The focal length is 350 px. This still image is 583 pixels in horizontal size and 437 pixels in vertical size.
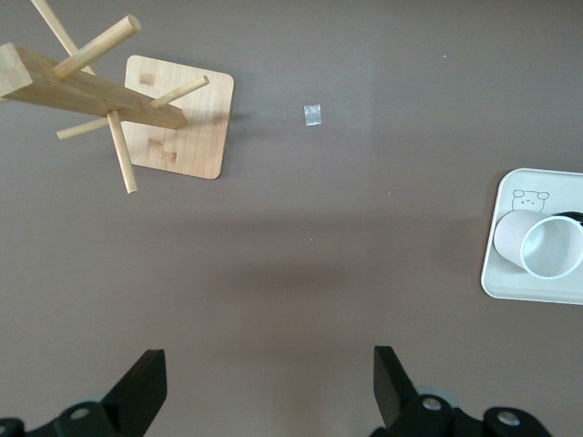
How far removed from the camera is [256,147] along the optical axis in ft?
1.818

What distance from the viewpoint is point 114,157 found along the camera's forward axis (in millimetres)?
557

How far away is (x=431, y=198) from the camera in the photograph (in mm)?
571

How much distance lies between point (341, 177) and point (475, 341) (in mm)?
378

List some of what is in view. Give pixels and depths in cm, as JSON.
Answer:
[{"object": "cup", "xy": [543, 246], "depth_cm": 57.7}, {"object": "rack", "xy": [178, 117], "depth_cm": 49.9}]

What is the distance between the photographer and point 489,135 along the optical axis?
551 millimetres

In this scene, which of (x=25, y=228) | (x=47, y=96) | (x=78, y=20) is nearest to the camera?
(x=47, y=96)

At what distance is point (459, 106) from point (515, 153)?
12.0 cm

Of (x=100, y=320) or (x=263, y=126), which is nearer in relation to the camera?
(x=263, y=126)

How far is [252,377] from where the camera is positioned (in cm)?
63.3

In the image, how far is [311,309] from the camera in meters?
0.608

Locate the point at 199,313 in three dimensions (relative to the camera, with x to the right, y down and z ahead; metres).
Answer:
(-0.165, 0.158, 0.609)

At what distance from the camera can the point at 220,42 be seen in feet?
1.721

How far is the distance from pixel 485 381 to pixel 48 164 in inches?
32.95

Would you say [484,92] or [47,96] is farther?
[484,92]

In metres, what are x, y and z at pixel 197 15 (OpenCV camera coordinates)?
(-0.144, -0.306, 0.518)

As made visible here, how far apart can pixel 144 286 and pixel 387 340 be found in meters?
0.431

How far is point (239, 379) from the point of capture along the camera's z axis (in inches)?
24.94
